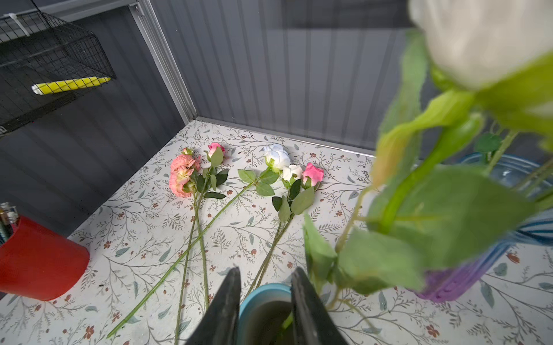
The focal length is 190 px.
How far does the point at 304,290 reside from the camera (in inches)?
2.94

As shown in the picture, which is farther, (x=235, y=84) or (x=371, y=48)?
(x=235, y=84)

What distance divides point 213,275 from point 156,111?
574 millimetres

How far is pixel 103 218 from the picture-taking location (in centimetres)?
51.4

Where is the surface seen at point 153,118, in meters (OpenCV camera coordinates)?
(-0.400, -0.165, 0.692)

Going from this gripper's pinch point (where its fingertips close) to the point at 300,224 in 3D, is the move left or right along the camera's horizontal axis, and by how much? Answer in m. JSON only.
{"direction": "right", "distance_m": 0.077}

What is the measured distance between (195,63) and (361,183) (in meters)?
0.61

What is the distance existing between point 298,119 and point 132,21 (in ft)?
1.82

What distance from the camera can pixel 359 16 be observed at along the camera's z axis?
38.1 centimetres

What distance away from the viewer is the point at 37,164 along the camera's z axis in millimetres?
455

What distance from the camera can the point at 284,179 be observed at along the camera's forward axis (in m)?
0.48

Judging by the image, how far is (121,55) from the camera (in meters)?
0.56

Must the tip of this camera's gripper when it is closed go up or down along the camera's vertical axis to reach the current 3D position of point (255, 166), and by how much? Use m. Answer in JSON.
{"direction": "up", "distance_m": 0.055}

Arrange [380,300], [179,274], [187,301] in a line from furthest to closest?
[179,274], [187,301], [380,300]

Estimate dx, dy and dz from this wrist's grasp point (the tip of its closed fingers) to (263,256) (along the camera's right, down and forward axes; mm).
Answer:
(-6, 118, 302)

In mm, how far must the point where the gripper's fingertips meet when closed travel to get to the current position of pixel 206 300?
334

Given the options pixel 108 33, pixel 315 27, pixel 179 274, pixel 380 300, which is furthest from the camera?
pixel 108 33

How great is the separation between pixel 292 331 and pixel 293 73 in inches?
20.04

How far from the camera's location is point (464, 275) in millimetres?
251

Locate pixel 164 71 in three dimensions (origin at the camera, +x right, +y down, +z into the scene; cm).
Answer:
(-35.2, -31.5, 67.0)

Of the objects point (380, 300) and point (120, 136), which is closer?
point (380, 300)

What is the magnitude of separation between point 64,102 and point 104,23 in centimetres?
28.3

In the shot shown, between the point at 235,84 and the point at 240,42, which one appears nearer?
the point at 240,42

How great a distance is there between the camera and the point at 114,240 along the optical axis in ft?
1.53

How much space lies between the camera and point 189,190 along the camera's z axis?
517 mm

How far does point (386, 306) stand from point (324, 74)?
46.6 cm

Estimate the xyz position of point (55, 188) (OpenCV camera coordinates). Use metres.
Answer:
(-0.538, 0.048, 0.494)
